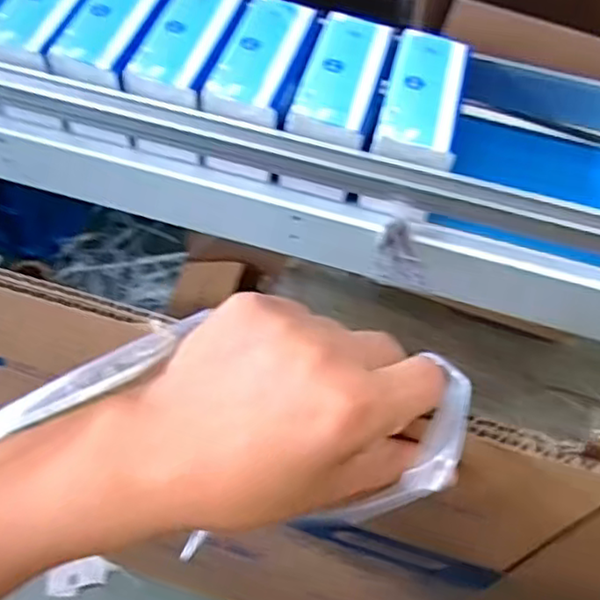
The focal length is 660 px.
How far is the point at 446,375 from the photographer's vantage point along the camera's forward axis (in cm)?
23.9

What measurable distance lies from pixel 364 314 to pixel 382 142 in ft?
1.620

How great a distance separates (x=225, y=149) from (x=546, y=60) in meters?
0.308

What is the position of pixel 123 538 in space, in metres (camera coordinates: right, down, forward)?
(-0.059, 0.080, 0.221)

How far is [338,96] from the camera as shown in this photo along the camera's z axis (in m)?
0.542

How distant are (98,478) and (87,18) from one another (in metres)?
0.475

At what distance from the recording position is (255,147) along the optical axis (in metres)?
0.591

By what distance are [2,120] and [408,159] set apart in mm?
380

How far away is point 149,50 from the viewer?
55.3 cm

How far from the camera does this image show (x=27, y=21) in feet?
1.857

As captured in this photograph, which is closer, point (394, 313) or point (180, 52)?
point (180, 52)

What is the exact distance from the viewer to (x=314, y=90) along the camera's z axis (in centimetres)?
54.5

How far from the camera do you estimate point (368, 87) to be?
0.557 meters

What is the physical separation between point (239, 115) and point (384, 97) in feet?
0.402

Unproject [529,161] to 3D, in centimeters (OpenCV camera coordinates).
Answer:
(23.3, -14.1, 67.9)

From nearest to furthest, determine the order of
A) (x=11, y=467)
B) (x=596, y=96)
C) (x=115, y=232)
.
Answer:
(x=11, y=467) → (x=596, y=96) → (x=115, y=232)

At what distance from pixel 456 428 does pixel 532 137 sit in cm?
52.5

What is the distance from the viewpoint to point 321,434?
21.1cm

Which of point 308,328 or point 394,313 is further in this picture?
point 394,313

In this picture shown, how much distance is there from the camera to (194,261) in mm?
1217

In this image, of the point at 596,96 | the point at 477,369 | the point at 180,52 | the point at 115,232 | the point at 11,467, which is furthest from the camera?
the point at 115,232

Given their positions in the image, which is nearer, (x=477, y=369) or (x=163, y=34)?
(x=163, y=34)

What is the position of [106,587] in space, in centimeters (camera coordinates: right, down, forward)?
(-34.8, 51.7, 118.0)
